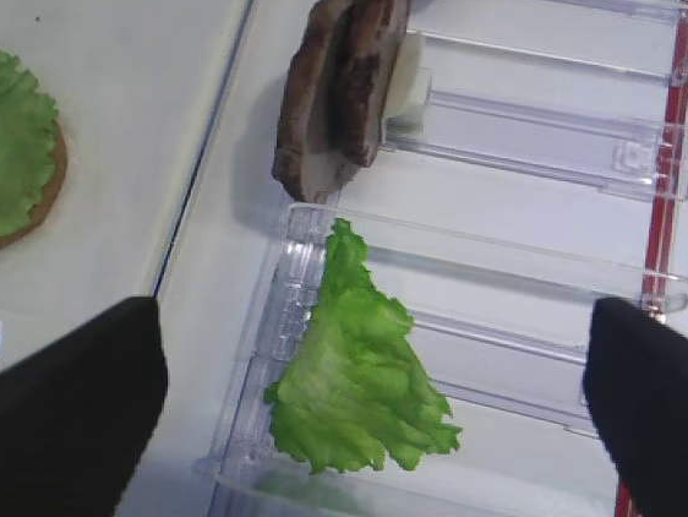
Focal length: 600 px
[INFO] lateral and vertical gripper move to the meat patties at pixel 342,94: Left by 1.4 cm; up by 3.0 cm
[INFO] the red strip at pixel 667,174 lateral offset relative to the gripper: Right by 14.3 cm
[INFO] fingertip distance (the cabbage leaf at pixel 359,384): 9.9 cm
[INFO] fingertip plane to the meat patties at pixel 342,94: 12.7 cm
[INFO] gripper advance to level with the red strip at pixel 667,174: 18.2 cm
